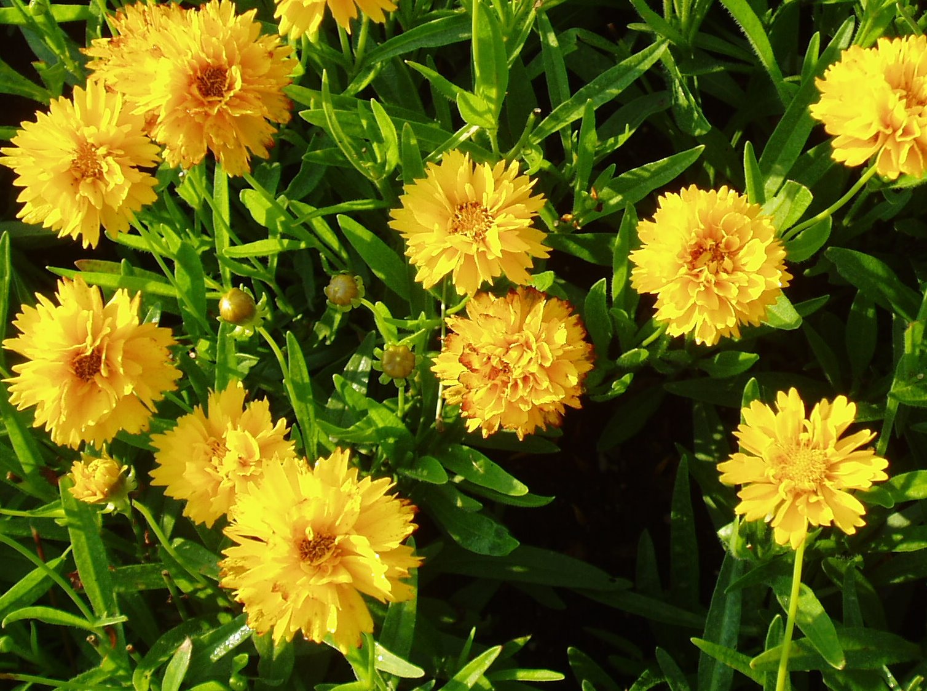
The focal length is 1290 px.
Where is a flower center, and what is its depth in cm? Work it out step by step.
Position in the image: (800, 466)
Endpoints: (772, 458), (826, 473)
Span in pixels = sqrt((826 - 772)**2 + (473 - 458)**2) = 56 px
Actual span ~ 1.5 cm
Depth = focal length * actual span / span in pixels = 1290 * 1.5 / 56 = 34.6 cm
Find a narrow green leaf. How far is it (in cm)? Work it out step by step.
Position in the image: (599, 90)
Endpoints: (530, 138), (667, 43)
Span in pixels = sqrt((667 - 530)**2 + (138 - 43)**2) = 167 px
Actual span ~ 5.4 cm
Depth = focal length * actual span / span in pixels = 1290 * 5.4 / 167 = 41.7 cm
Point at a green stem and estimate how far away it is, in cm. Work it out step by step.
Position in the image: (832, 206)
Endpoints: (784, 239), (874, 173)
Span in pixels = sqrt((874 - 784)**2 + (239 - 173)**2) = 112 px
Actual span ~ 3.2 cm
Depth = focal length * actual span / span in pixels = 1290 * 3.2 / 112 = 36.9 cm
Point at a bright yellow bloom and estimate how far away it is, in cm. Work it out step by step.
Position in the image: (318, 551)
Endpoints: (235, 594), (410, 504)
Span in pixels = sqrt((410 - 235)**2 + (594 - 504)**2) = 197 px
Actual span ~ 5.2 cm
Depth = focal length * actual span / span in pixels = 1290 * 5.2 / 197 = 34.1 cm
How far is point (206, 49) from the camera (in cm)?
36.6
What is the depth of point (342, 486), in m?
0.346
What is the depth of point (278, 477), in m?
0.343
